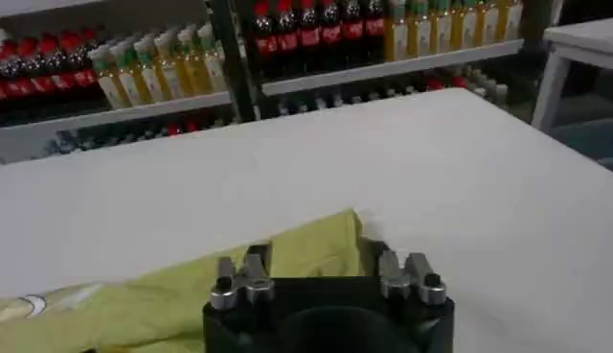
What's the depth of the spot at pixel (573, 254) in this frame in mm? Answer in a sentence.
As far as I can tell, the spot at pixel (573, 254) is 270 mm from the camera.

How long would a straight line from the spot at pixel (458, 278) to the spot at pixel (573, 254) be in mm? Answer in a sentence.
As the crow flies, the spot at pixel (458, 278) to the spot at pixel (573, 254) is 103 mm.

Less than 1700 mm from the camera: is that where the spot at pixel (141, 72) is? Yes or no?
yes

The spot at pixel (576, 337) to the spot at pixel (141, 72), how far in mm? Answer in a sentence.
A straight line from the spot at pixel (576, 337) to the spot at pixel (141, 72) would be 1211 mm long.

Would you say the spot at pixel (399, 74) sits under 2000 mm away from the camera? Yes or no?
yes

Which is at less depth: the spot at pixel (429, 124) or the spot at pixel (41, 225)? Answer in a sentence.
Of the spot at pixel (41, 225) and the spot at pixel (429, 124), the one nearer the lens is the spot at pixel (41, 225).

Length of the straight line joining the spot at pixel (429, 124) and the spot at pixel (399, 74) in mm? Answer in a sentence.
distance from the spot at pixel (429, 124) to the spot at pixel (399, 74) is roughly 813 mm

